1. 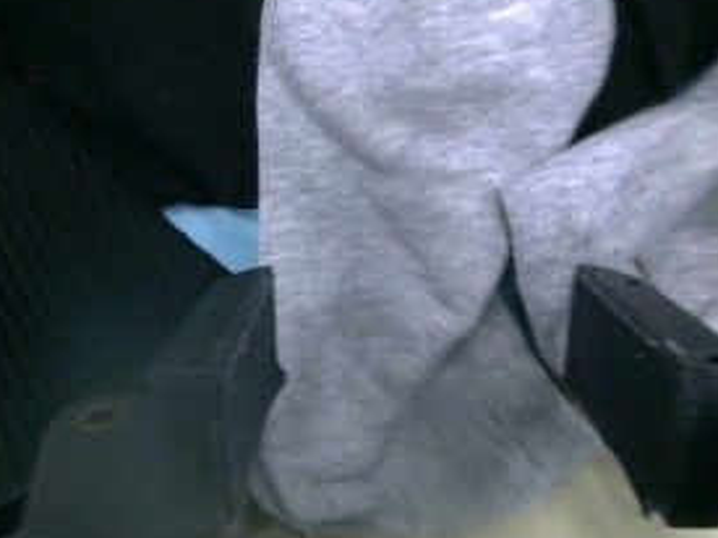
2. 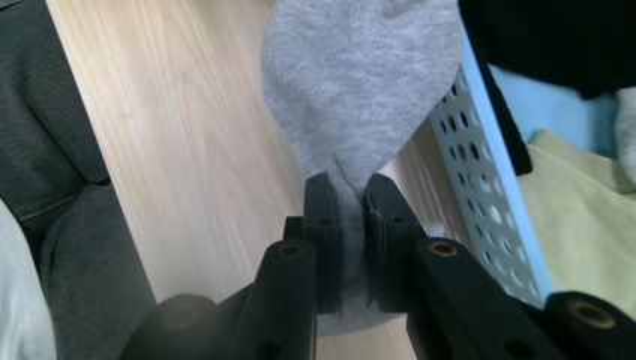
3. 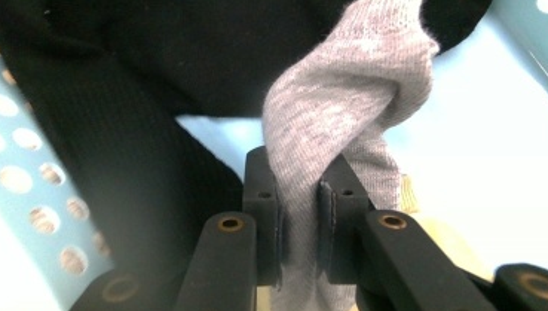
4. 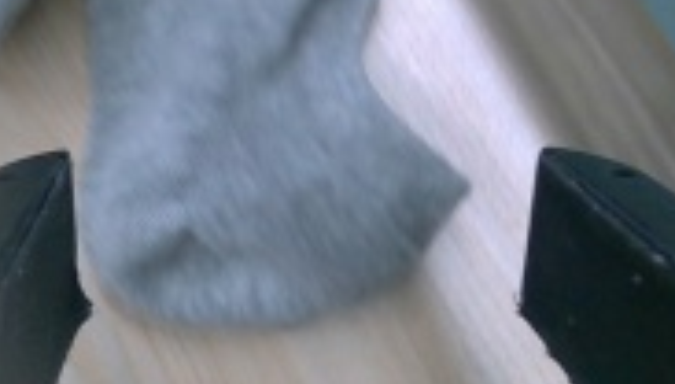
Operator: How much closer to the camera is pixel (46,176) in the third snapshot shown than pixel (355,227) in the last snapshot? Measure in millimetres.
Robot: 55 mm
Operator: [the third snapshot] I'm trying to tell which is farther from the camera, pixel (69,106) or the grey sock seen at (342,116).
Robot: pixel (69,106)
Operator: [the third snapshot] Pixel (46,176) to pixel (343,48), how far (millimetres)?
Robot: approx. 104 mm
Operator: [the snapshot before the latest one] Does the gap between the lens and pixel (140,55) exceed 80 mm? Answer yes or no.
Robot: yes
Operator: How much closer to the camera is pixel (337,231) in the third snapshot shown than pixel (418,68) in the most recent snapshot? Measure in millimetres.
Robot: 87 mm
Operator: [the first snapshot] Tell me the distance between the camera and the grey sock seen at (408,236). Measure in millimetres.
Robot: approx. 104 mm
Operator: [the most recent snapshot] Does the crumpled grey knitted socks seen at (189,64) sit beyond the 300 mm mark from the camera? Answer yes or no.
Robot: no
